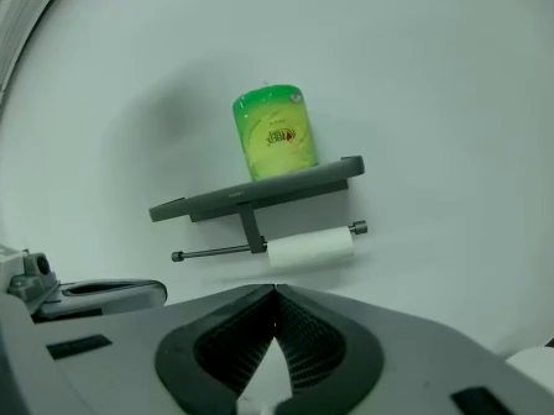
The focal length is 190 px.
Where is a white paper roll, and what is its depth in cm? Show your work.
Position in the image: (318, 247)
Endpoints: (269, 256), (353, 241)
Apparent size = √((353 − 269)² + (256 − 241)²) = 85 px
True size ≈ 10.4 cm
Depth = focal length × true size / apparent size = 190 × 10.4 / 85 = 23.2 cm
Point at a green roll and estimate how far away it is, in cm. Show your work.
Position in the image: (271, 116)
Endpoints: (264, 87), (285, 173)
Apparent size = √((285 − 264)² + (173 − 87)²) = 89 px
True size ≈ 10.0 cm
Depth = focal length × true size / apparent size = 190 × 10.0 / 89 = 21.3 cm
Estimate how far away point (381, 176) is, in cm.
27.5
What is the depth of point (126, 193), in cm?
35.1
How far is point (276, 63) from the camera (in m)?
0.27
